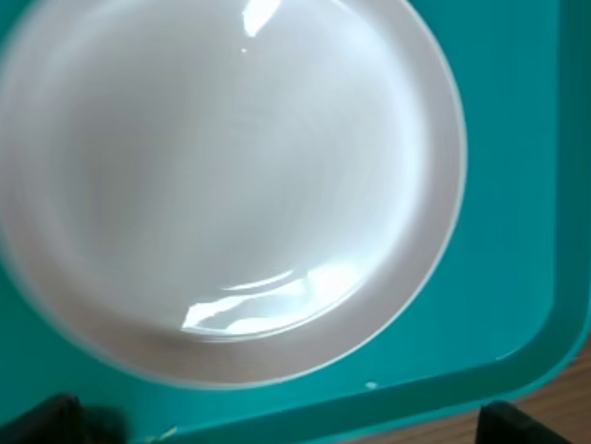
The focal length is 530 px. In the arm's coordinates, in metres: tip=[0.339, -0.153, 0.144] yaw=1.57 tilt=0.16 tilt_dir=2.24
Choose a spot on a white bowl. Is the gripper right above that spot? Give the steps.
White bowl: pixel (225, 156)
Where the gripper would land: (238, 195)
Error right in the picture ≈ -0.005 m
Error up in the picture ≈ 0.017 m
Picture right, in the arm's axes = (cos(yaw), sin(yaw)) = (cos(1.57), sin(1.57)) = (0.001, 1.000)
Picture up, in the arm's axes = (-sin(yaw), cos(yaw)) = (-1.000, 0.001)
Move = error right × picture right + error up × picture up = -0.005 × (0.001, 1.000) + 0.017 × (-1.000, 0.001) = (-0.017, -0.005) m
Target = tip + move = (0.339, -0.153) + (-0.017, -0.005) = (0.322, -0.158) m
Length of the move = √((-0.017)² + (-0.005)²) = 0.018 m
Lined up (within 0.02 m)? 0.018 < 0.02, so yes
